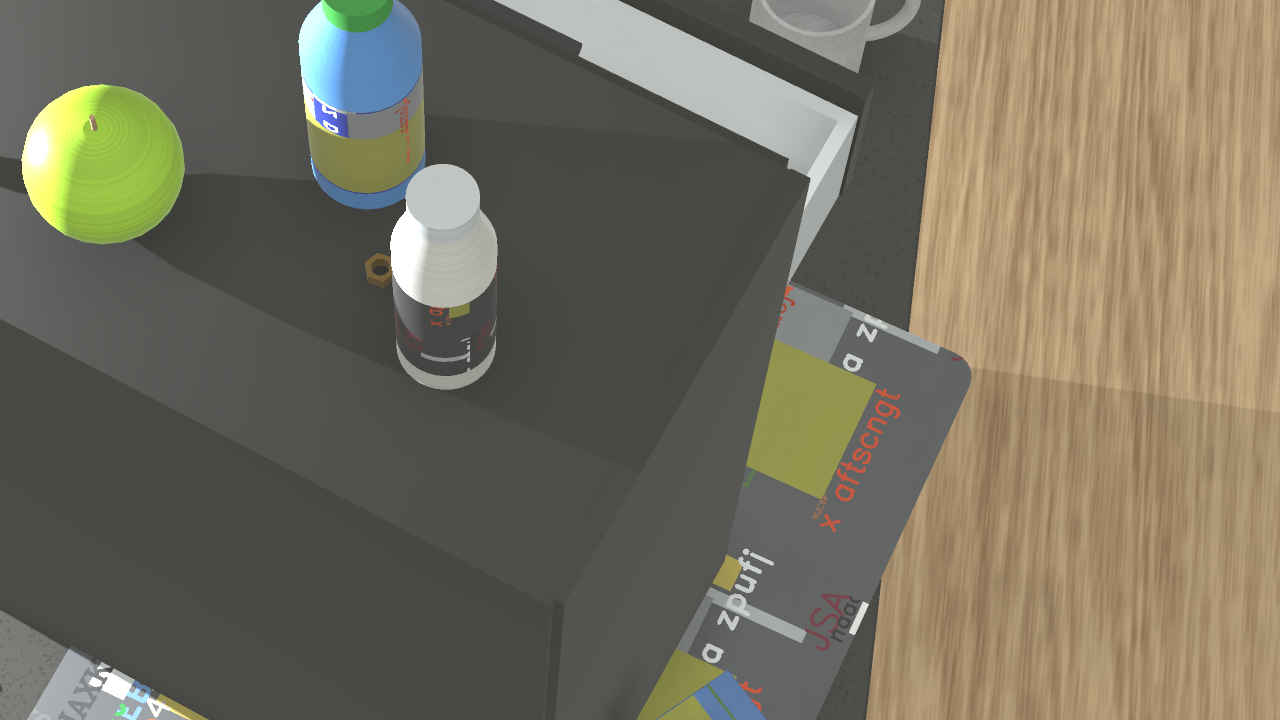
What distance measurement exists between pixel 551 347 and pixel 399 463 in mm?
88

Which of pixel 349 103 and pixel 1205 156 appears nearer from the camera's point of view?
pixel 349 103

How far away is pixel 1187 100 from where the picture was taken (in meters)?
2.689

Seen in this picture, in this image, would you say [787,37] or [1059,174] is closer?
[787,37]

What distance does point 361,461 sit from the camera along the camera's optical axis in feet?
4.130

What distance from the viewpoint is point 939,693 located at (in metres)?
2.434

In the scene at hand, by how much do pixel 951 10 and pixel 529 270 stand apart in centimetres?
148.5

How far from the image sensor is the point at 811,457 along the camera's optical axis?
5.981ft

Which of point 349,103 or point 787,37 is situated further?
point 787,37

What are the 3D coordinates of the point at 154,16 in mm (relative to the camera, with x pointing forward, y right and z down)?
(1347, -229, -162)

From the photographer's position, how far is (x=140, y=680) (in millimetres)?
1733

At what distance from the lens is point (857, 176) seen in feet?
6.271

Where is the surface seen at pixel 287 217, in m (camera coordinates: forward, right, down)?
(1.307, -0.161, -0.065)

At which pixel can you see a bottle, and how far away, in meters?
(444, 280), 1.180 meters

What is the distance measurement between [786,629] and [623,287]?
0.523 metres

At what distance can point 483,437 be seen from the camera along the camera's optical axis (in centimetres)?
126.7

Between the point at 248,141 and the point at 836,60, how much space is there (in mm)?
639

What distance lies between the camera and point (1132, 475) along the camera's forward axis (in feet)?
8.289
